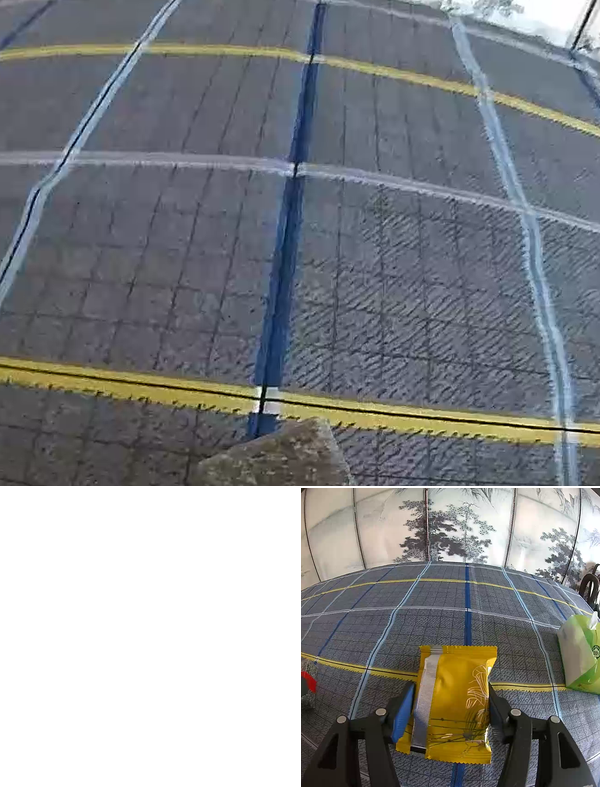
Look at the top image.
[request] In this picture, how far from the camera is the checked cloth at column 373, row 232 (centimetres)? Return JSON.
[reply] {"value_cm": 20.8}
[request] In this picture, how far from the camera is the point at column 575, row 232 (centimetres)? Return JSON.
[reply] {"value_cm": 23.2}
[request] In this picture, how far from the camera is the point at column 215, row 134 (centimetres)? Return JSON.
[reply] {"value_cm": 24.2}
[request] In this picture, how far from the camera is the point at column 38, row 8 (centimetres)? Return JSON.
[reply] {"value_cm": 35.3}
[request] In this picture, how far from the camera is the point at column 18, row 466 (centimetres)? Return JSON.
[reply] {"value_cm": 13.0}
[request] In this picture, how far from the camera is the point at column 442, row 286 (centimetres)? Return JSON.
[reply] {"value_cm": 19.5}
